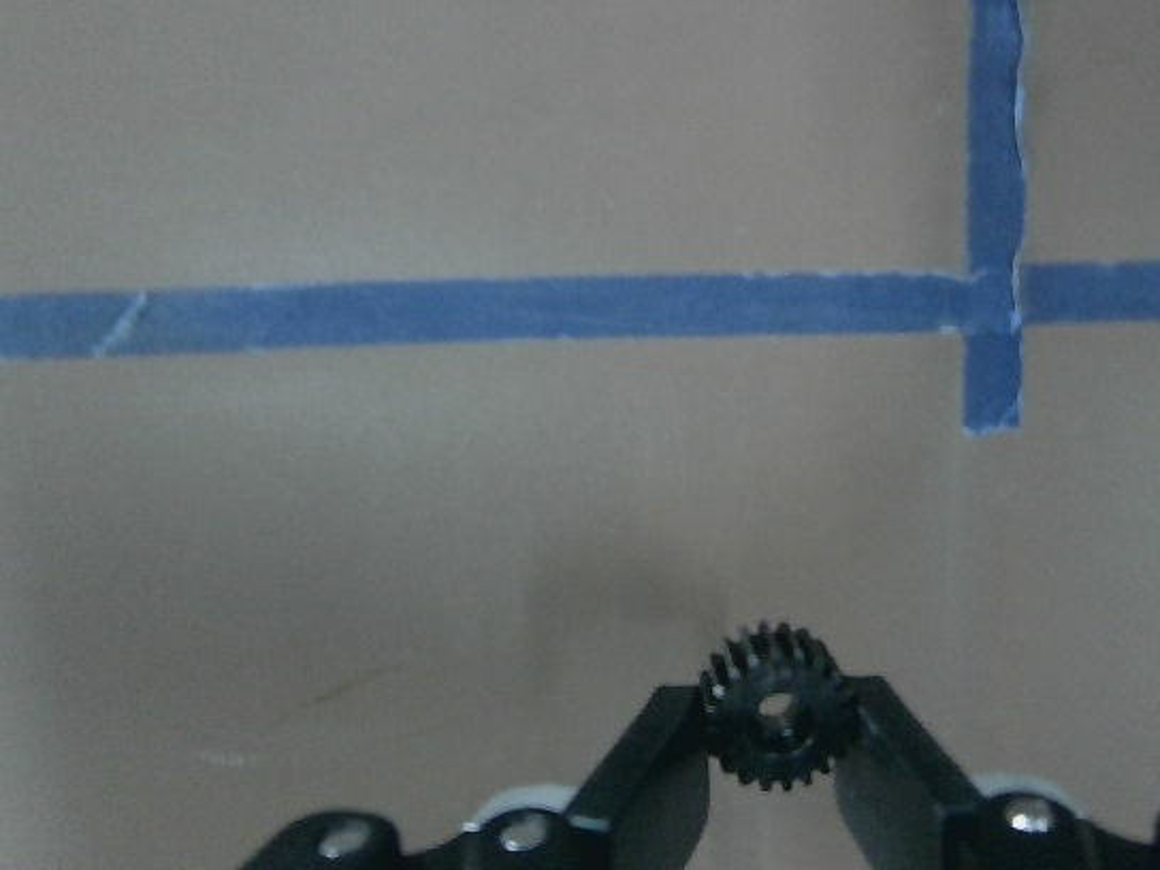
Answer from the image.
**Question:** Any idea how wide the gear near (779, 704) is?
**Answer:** Roughly 2.1 cm

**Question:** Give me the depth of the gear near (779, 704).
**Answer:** Roughly 14.2 cm

